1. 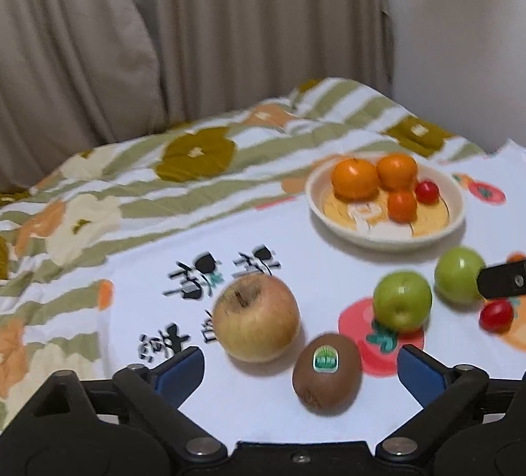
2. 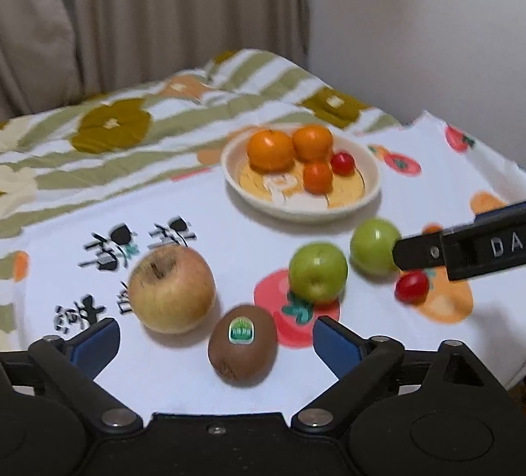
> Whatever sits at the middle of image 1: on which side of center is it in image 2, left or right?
Left
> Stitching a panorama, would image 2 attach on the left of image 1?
No
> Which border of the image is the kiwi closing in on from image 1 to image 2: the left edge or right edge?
Left edge
